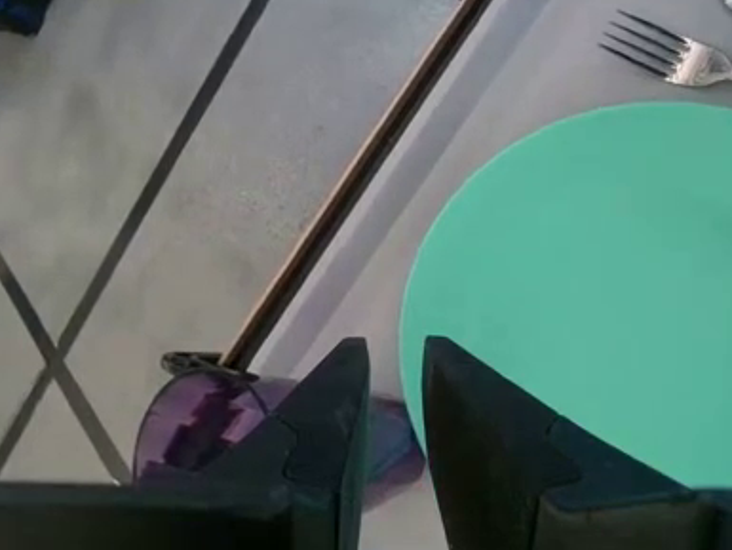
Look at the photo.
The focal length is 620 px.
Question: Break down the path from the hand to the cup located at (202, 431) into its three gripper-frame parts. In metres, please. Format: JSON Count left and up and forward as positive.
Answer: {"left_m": 0.07, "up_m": -0.12, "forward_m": 0.15}

